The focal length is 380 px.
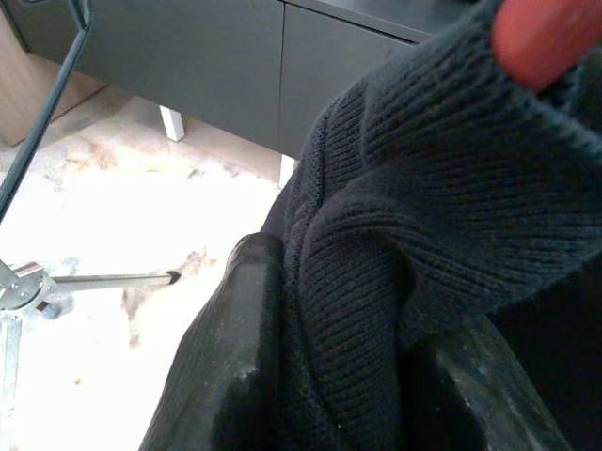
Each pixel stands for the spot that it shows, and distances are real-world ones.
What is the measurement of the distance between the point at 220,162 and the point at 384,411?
0.988 m

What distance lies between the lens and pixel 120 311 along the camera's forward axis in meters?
0.764

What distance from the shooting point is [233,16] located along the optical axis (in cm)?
58.5

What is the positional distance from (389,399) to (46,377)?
32.31 inches

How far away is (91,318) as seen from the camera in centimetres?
75.3

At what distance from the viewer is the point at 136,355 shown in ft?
2.345

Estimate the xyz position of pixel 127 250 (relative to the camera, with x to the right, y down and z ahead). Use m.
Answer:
(-0.393, 0.048, 0.840)

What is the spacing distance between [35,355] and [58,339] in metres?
0.044

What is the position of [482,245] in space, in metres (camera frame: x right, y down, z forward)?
(0.025, 0.002, 0.053)

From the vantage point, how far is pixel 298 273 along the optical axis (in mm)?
70

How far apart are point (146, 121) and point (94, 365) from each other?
678mm

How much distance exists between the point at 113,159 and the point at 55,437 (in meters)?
0.647

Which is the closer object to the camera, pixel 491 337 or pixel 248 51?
pixel 491 337

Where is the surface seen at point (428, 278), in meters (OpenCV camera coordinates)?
(0.018, 0.007, 0.055)

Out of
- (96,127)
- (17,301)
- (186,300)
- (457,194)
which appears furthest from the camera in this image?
(96,127)

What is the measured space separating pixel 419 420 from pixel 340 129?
0.171 ft

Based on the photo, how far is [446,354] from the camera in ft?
0.189

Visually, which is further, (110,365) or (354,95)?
(110,365)

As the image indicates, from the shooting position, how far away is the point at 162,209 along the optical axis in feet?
2.976

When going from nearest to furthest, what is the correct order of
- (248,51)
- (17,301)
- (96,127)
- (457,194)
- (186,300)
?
(457,194) → (17,301) → (248,51) → (186,300) → (96,127)

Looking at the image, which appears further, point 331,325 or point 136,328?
point 136,328

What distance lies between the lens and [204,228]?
88.1cm

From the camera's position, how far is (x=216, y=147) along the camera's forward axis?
3.379 feet
